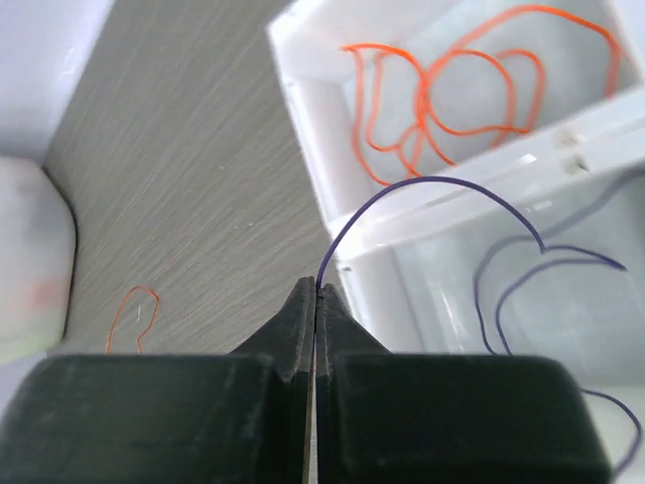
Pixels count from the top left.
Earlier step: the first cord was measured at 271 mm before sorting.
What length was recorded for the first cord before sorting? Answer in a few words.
271 mm
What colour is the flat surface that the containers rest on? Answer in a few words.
Greyish brown
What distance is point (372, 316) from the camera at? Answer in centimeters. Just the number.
23.2
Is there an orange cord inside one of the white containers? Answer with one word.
Yes
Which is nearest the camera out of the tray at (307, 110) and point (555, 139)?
point (555, 139)
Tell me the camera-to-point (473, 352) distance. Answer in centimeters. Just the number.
23.6
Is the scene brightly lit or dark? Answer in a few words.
Brightly lit
